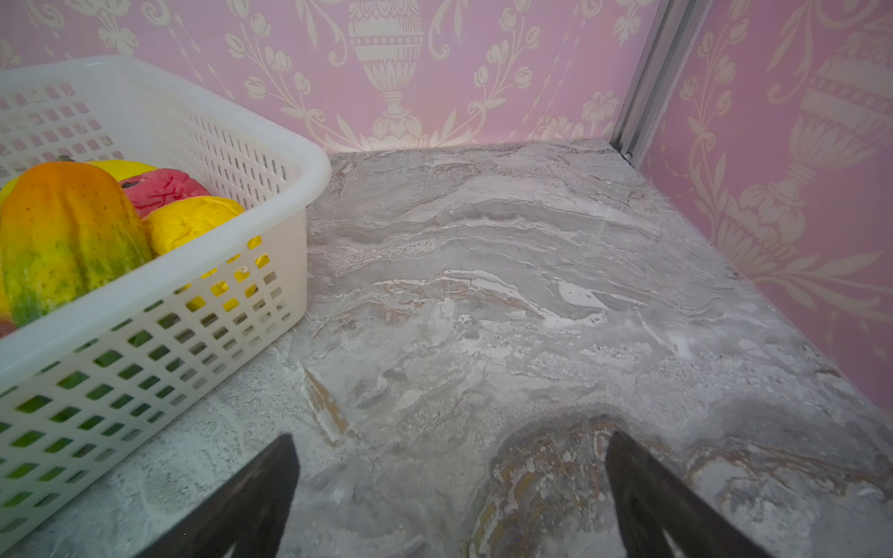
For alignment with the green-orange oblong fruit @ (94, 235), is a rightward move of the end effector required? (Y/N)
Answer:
N.
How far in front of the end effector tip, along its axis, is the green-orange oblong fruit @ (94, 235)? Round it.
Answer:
I'd say 4 inches.
